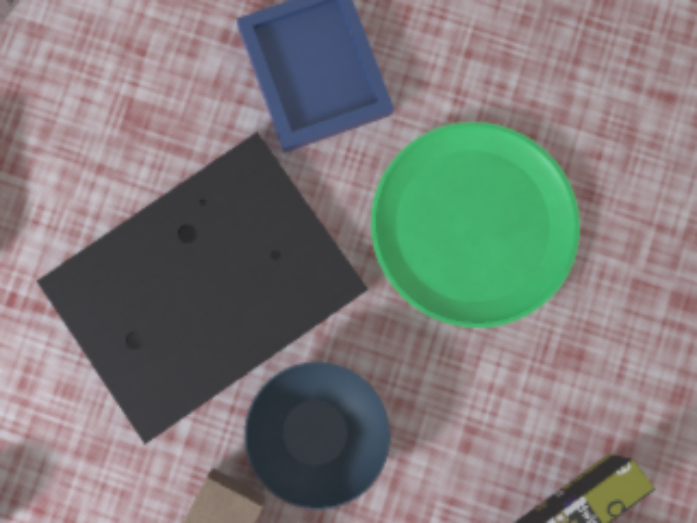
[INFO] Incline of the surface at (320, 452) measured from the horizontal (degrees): 2
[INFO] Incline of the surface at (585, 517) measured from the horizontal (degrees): 0
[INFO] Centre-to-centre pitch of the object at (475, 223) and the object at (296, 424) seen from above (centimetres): 18
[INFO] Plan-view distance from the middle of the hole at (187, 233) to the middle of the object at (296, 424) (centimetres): 16
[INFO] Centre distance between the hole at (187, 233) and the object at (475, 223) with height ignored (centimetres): 20
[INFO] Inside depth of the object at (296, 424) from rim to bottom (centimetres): 3
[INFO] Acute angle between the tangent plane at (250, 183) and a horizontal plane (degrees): 0
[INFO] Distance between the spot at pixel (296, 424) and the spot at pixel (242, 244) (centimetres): 13
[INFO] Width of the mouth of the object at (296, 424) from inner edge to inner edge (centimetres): 9
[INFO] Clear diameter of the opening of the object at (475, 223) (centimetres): 13
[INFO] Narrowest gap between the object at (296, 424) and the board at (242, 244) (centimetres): 2
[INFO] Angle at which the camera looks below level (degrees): 82
